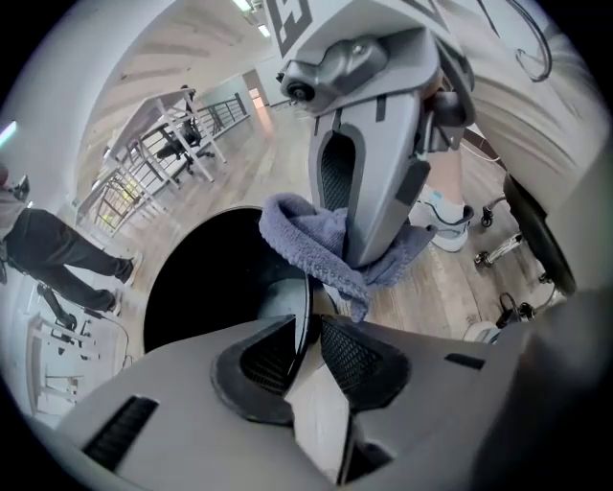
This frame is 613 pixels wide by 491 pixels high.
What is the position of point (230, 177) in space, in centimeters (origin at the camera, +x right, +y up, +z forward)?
(-53.7, 47.3, 88.7)

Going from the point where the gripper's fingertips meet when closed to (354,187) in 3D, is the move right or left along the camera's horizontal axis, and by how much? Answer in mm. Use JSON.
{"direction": "right", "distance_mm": 25}

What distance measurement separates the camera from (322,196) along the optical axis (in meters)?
0.12

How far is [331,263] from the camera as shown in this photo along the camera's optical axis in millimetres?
95

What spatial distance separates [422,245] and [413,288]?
8.92 inches

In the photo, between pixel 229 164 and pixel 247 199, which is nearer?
pixel 247 199

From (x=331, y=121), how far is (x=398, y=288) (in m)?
0.34

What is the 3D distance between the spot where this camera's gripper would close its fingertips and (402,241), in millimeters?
98

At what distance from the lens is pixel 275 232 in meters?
0.08

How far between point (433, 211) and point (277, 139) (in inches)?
51.80

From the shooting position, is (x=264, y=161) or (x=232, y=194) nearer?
(x=232, y=194)

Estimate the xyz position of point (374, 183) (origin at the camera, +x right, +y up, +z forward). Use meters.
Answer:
(0.040, 0.037, 0.078)

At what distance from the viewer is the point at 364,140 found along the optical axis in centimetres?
7.6

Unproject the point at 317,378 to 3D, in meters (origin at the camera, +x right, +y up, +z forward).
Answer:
(0.021, -0.271, 0.233)

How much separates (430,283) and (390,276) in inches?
10.74

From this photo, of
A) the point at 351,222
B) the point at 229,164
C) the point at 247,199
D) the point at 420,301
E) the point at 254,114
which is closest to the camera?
the point at 351,222

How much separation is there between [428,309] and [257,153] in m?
1.34

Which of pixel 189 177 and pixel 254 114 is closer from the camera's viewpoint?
pixel 189 177

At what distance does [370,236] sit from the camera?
9.4 cm

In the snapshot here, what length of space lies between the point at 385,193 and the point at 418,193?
2.9 cm

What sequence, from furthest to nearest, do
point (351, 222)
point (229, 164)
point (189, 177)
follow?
1. point (189, 177)
2. point (229, 164)
3. point (351, 222)

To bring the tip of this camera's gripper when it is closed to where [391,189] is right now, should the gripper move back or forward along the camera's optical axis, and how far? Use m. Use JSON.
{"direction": "back", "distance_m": 0.038}

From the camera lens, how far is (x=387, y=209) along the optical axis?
80 mm

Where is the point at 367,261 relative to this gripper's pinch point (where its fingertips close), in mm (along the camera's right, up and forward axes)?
(39, 41, -2)

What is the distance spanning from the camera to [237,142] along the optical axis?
154.4cm

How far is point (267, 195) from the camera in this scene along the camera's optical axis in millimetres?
623

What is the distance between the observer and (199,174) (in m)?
1.26
